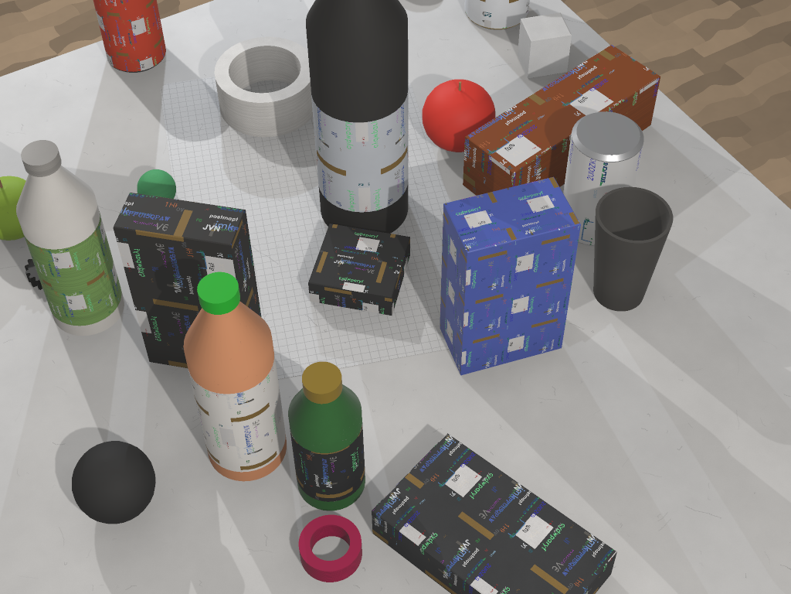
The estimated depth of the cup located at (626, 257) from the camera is 109.4cm.
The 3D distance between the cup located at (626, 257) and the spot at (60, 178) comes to 48.8cm.
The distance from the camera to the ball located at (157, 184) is 122.4cm.
